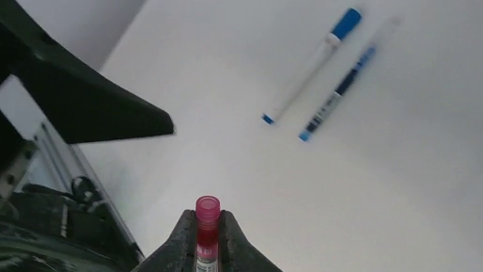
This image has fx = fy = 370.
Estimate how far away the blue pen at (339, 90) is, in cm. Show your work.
Actual size ≈ 14.9 cm
Opposite edges: (302, 139), (396, 17)
Size in the image = √((396 - 302)² + (139 - 17)²) = 154 px
Distance from the camera = focal length · actual size / size in the image = 370 · 14.9 / 154 = 35.8 cm
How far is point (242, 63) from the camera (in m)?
0.458
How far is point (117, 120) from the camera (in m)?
0.209
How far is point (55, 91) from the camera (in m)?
0.200
